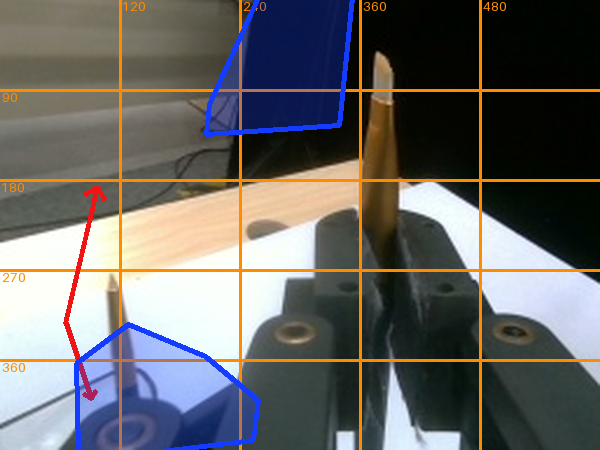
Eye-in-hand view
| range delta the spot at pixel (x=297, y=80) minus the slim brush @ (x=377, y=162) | 54.3in |
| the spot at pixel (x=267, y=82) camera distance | 56.4in |
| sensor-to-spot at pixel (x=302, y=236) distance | 18.5in |
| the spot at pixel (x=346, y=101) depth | 59.1in |
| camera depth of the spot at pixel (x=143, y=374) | 12.0in |
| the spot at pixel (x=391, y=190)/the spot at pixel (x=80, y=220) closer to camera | the spot at pixel (x=391, y=190) |
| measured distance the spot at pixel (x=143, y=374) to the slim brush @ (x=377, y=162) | 10.1in |
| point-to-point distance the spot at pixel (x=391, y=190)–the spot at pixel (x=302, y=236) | 14.7in |
